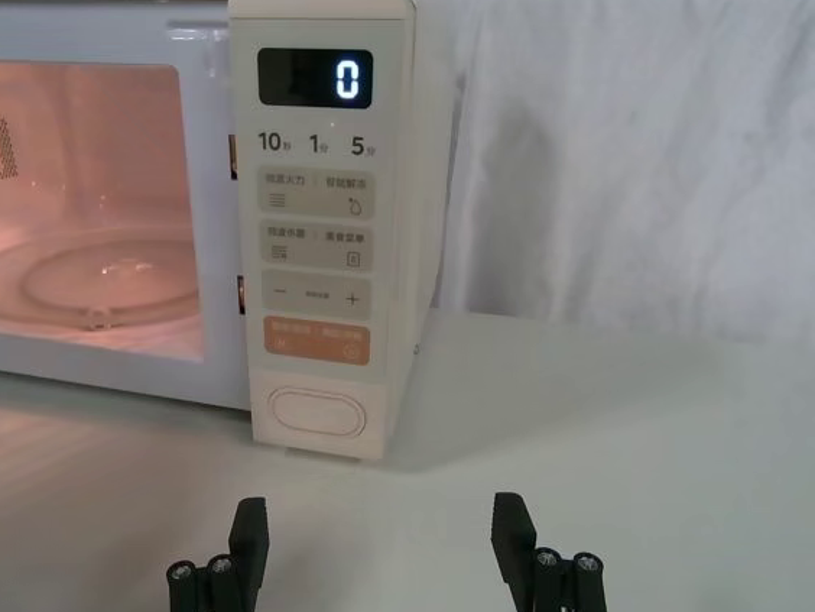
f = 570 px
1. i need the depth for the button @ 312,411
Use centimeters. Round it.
33 centimeters.
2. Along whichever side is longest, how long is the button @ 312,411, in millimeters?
57 millimeters.
